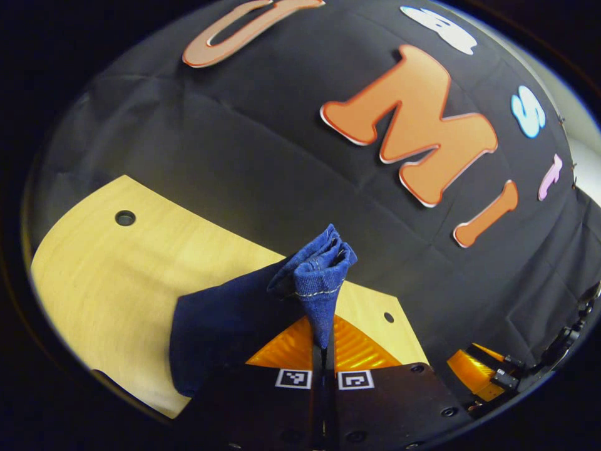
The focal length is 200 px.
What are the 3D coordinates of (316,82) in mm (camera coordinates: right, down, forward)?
(18, -302, 282)

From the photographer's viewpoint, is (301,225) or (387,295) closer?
(301,225)

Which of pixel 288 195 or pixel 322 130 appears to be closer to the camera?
pixel 322 130

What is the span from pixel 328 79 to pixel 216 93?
0.740 feet

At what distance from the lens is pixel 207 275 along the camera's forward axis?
0.424m

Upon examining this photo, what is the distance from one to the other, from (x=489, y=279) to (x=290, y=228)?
0.700 metres

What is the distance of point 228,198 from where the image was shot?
1.617ft

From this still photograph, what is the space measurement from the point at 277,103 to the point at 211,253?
427mm

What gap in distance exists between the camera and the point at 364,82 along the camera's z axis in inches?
10.54

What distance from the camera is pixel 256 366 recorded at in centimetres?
6.5

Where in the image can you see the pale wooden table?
[105,275]

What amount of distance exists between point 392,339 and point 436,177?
0.569 m

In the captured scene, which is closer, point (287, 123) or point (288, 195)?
point (287, 123)

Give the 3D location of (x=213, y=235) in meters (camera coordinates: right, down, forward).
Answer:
(-0.254, 0.030, 0.542)

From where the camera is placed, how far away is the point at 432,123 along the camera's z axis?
0.971 feet

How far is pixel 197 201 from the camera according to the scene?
0.508 metres

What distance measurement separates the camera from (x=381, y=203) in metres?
0.460

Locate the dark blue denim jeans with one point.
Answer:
(317,275)

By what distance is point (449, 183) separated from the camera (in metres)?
0.379
